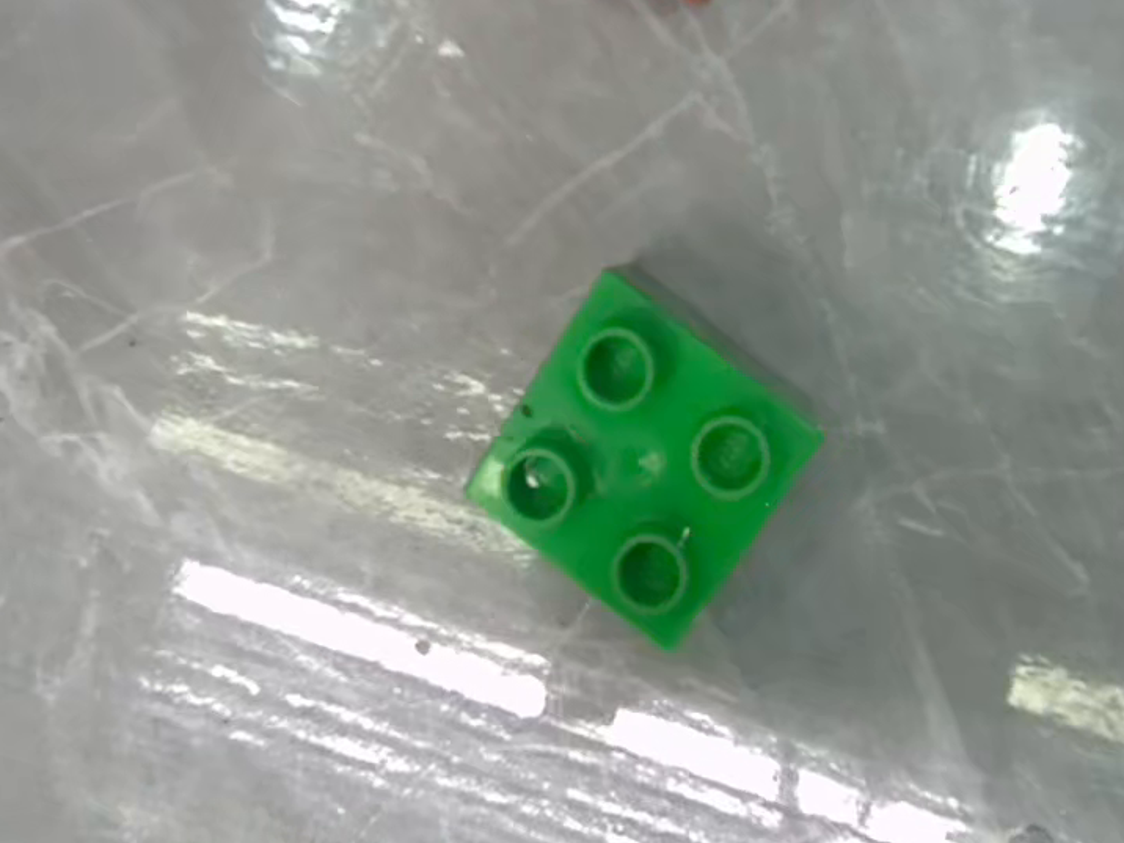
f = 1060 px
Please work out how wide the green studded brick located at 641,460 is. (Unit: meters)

About 0.032 meters

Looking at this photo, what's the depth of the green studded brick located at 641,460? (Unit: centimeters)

About 12.5 centimeters

